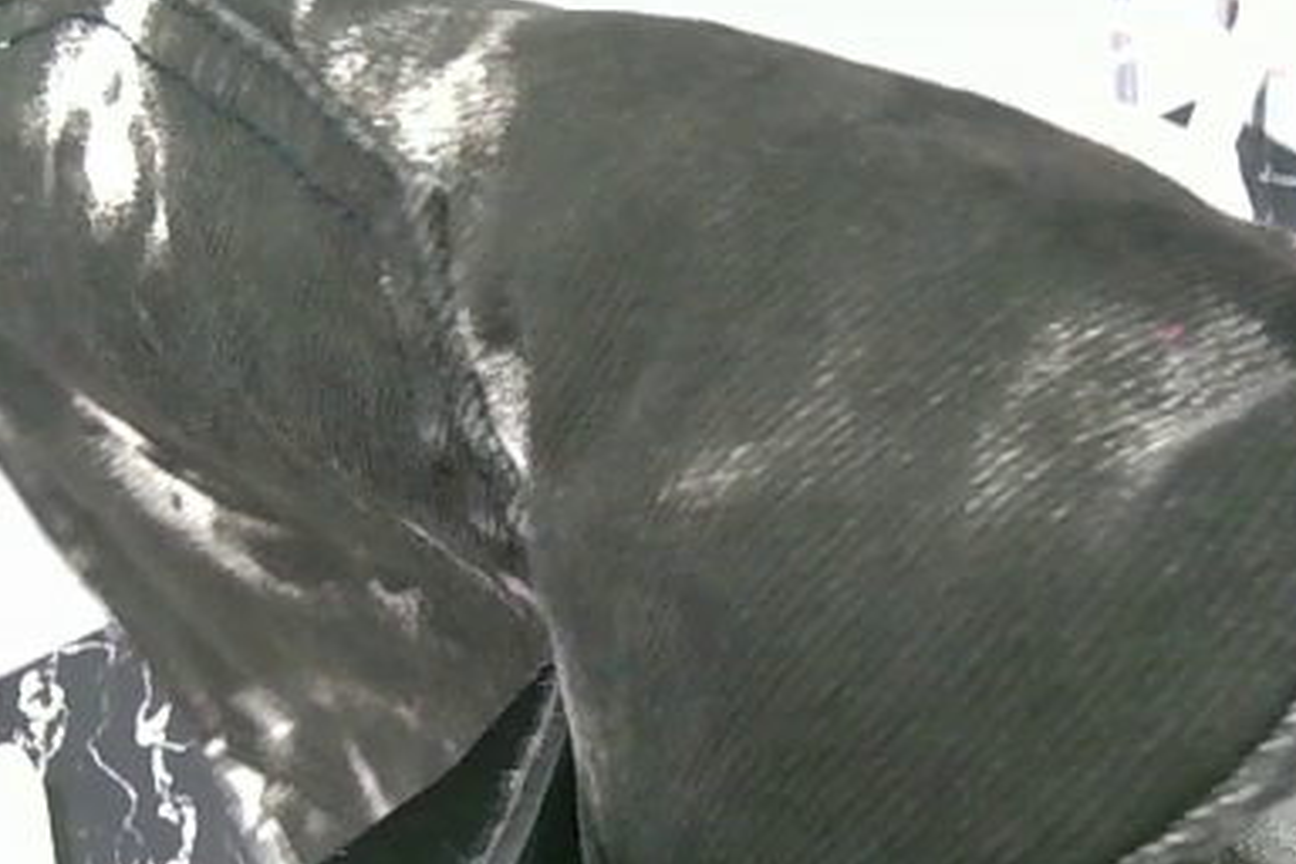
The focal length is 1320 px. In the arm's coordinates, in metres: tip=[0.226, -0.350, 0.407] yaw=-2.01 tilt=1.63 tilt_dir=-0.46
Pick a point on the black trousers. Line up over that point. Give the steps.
Black trousers: at (902, 457)
Going straight down, the gripper lands at: (686, 706)
Error right in the image: about 0.028 m
Error up in the image: about -0.024 m, after correcting for the viewing angle (in raw pixels, the point is above the landing spot)
Image right, in the arm's axes = (cos(yaw), sin(yaw)) = (cos(-2.01), sin(-2.01)) = (-0.425, -0.905)
Image up, in the arm's axes = (-sin(yaw), cos(yaw)) = (0.905, -0.425)
Move = error right * image right + error up * image up = 0.028 * (-0.425, -0.905) + (-0.024) * (0.905, -0.425) = (-0.034, -0.015) m
Goal = tip + move = (0.226, -0.350) + (-0.034, -0.015) = (0.192, -0.365) m
Distance to move = sqrt((-0.034)^2 + (-0.015)^2) = 0.037 m
Lined up already (within 0.02 m)? 0.037 >= 0.02, so no
